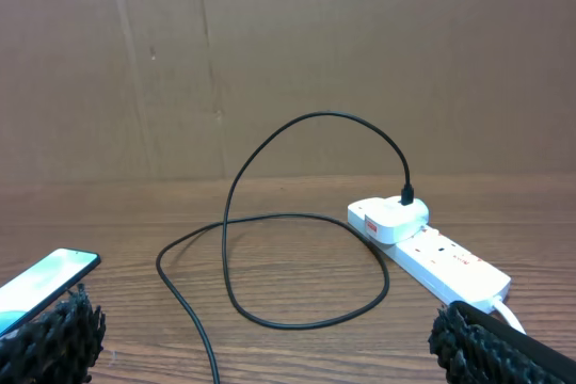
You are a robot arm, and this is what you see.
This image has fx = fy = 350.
Operator: How far does the arm still need to advance before the fingertips are even with the phone?
A. 0.104 m B. 0.151 m C. 0.220 m D. 0.071 m
Robot: C. 0.220 m
Operator: The gripper needs to line up with the phone; what side-to-side move does that take?
A. 0.278 m to the left B. 0.278 m to the right
Robot: A. 0.278 m to the left
